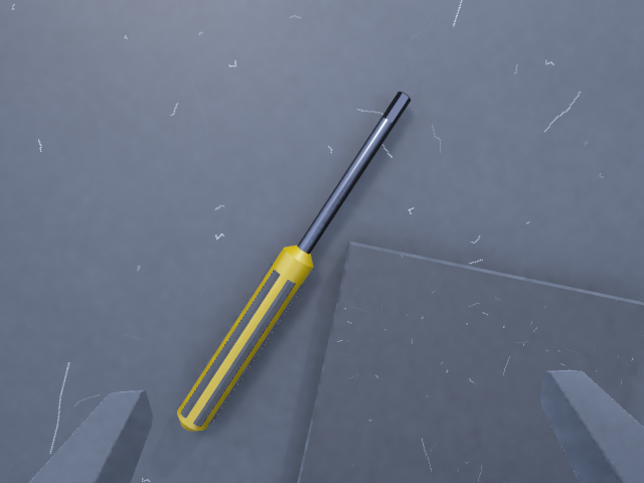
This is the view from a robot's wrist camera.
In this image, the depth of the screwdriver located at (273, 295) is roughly 15.9 centimetres.
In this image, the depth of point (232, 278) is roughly 17.1 centimetres.
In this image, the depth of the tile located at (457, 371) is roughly 16.7 centimetres.
